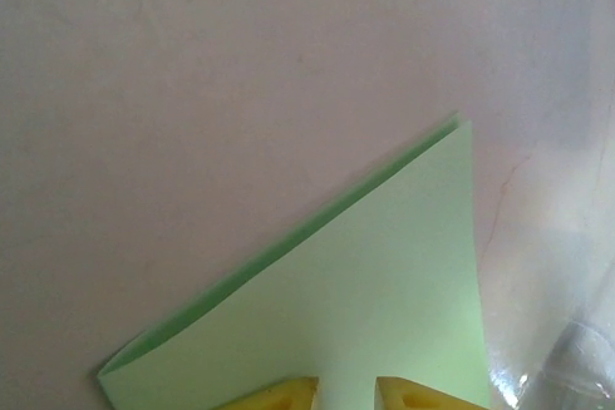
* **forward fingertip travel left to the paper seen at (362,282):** 0.8 in
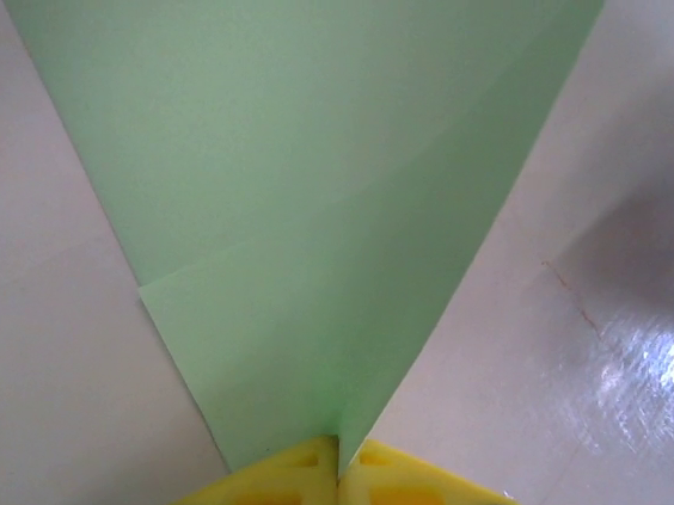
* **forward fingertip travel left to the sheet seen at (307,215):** 1.2 in
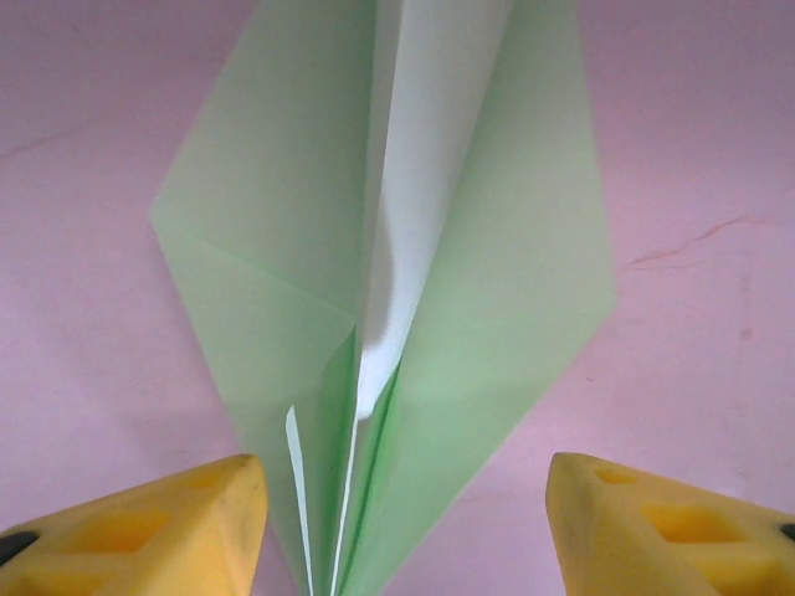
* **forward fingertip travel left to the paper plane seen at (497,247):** 2.4 in
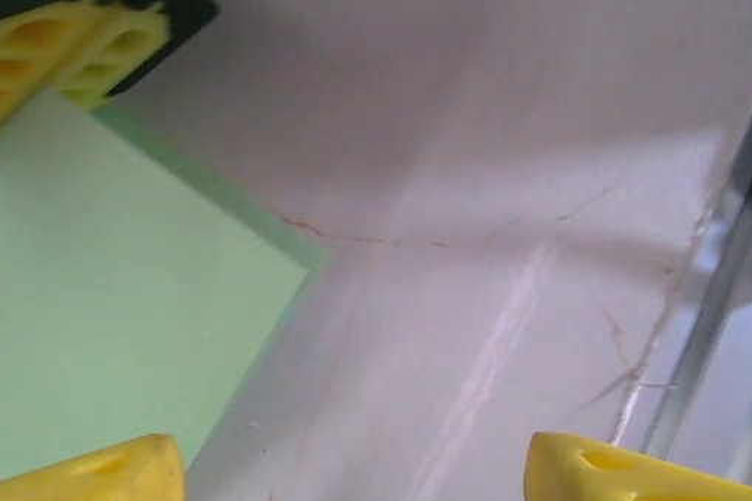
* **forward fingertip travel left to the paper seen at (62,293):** 1.9 in
